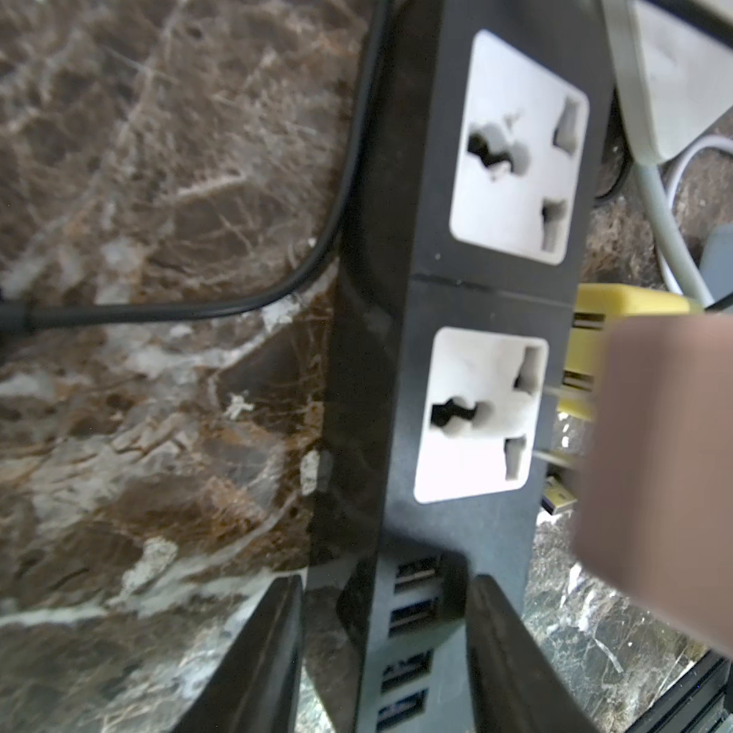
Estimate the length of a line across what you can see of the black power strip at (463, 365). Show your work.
True size ≈ 5.3 cm
Endpoints: (330, 342), (558, 382)
Apparent size = sqrt((558 - 330)^2 + (382 - 342)^2) = 231 px
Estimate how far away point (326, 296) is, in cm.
9.8
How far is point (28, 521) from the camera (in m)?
0.08
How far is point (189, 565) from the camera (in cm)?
9.2
